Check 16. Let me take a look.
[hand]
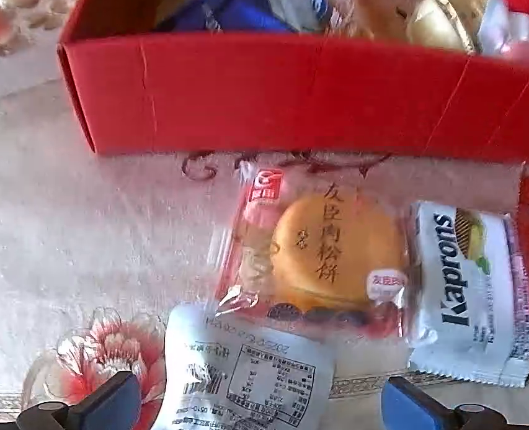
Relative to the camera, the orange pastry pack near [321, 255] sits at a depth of 0.17 m.
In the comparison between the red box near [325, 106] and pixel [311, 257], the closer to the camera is pixel [311, 257].
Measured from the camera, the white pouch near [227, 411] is 0.15 m away.
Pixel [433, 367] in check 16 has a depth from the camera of 0.17 m.
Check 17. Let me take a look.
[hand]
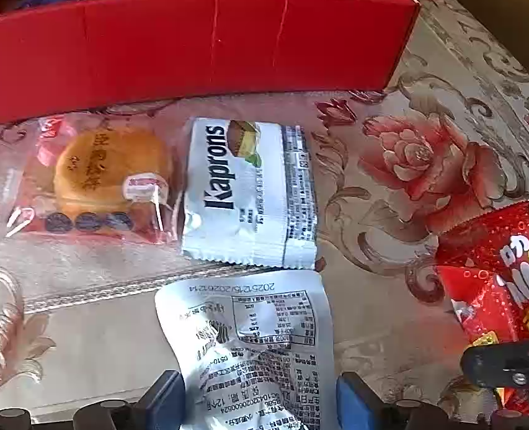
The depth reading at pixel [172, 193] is 0.19 m.
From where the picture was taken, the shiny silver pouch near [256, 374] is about 0.14 m away.
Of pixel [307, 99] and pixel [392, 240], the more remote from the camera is pixel [307, 99].
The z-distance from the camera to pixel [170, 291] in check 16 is 0.18 m.
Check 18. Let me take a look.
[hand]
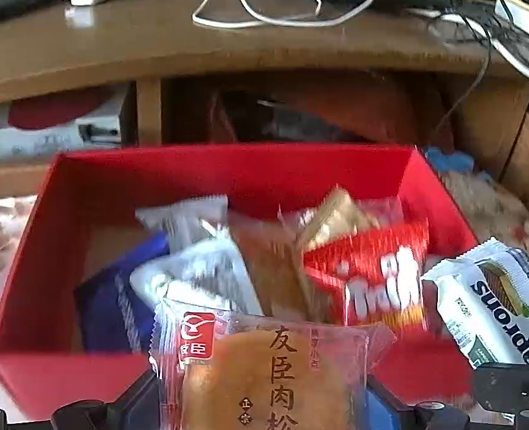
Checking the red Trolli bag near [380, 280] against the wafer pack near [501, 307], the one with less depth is the wafer pack.
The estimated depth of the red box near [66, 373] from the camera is 0.19 m.
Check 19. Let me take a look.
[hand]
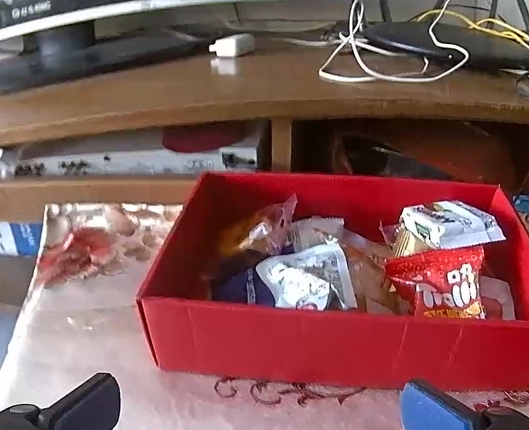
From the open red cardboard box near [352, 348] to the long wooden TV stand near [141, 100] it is 0.32 m.
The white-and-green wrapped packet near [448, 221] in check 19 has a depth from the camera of 0.34 m.
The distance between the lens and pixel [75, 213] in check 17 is 0.18 m.
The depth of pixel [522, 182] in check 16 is 0.22 m.
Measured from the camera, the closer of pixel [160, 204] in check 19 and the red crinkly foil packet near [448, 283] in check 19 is the red crinkly foil packet near [448, 283] in check 19.
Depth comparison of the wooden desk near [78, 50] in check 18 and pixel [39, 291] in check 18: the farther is the wooden desk near [78, 50] in check 18.
